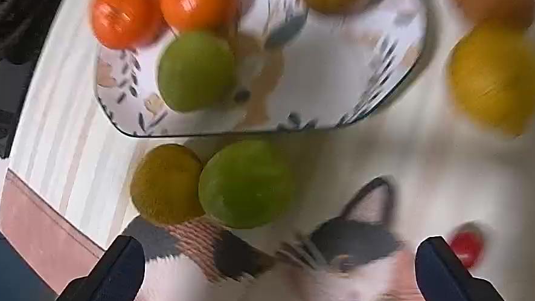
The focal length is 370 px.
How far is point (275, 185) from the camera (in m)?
0.216
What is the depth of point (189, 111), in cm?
25.7
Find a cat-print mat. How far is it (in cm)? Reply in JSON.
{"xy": [329, 290], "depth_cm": 23.3}
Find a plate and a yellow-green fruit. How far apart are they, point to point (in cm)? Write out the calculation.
Plate: pixel (342, 66), depth ≈ 24.7 cm
Yellow-green fruit: pixel (168, 184), depth ≈ 23.6 cm
Gap across the image ≈ 13.9 cm
Depth gap = 24.7 − 23.6 = 1.1 cm
Total distance = √(gap across the image² + depth gap²) = √(13.9² + 1.1²) = 13.9 cm
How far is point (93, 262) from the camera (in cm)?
31.0
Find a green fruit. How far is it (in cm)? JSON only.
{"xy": [246, 184], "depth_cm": 21.4}
